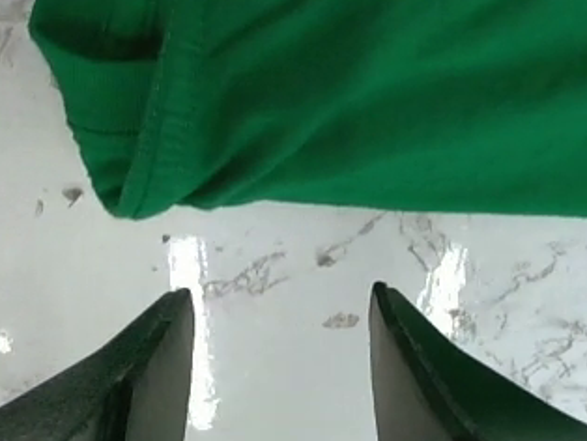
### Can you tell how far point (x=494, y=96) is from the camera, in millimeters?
165 millimeters, roughly.

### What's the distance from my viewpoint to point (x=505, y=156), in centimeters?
Looks like 17.7 centimeters.

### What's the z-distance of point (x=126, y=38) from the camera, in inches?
That's 6.2 inches.

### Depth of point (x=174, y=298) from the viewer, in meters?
0.139 meters or so.

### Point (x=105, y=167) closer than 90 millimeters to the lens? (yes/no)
no

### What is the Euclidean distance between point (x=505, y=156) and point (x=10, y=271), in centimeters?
I get 14.2 centimeters.

